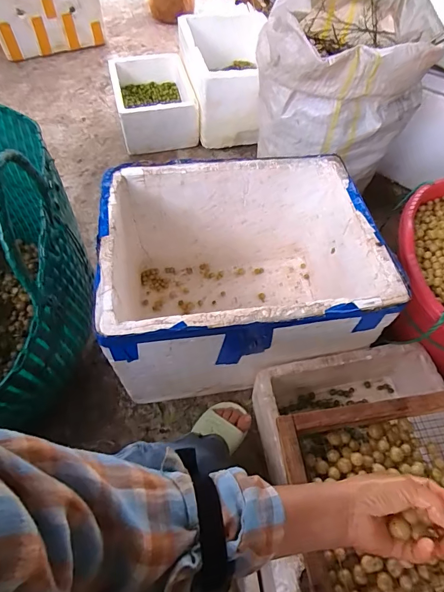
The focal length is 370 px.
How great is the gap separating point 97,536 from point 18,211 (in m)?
0.46

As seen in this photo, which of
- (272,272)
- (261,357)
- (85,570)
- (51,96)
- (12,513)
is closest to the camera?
(12,513)

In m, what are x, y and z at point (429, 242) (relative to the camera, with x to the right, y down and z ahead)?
(0.427, -0.113, 0.746)

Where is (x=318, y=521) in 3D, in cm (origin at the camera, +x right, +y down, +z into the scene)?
(8.8, 20.2, 35.3)

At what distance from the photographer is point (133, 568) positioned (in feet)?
0.94

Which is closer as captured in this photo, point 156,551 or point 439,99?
point 156,551

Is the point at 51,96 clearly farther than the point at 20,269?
Yes

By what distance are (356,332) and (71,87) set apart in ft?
4.67

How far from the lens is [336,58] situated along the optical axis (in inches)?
27.89

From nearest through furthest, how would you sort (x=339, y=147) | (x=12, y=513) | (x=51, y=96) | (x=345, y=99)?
(x=12, y=513), (x=345, y=99), (x=339, y=147), (x=51, y=96)

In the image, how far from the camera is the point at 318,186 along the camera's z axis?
79.7 cm

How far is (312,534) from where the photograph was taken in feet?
1.15

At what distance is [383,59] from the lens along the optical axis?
2.357ft

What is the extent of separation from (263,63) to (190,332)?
660 mm

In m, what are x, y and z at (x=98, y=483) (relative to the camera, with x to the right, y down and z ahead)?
(-0.090, 0.136, 0.288)

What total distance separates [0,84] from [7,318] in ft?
3.70

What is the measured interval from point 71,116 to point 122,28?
2.390ft

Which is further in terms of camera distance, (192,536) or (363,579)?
(363,579)

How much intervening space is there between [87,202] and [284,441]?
0.93m

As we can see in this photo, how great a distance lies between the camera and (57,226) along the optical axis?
633 millimetres

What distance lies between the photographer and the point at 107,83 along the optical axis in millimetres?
1457

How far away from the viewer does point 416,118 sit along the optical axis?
3.352 feet

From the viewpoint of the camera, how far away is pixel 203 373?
0.72 m
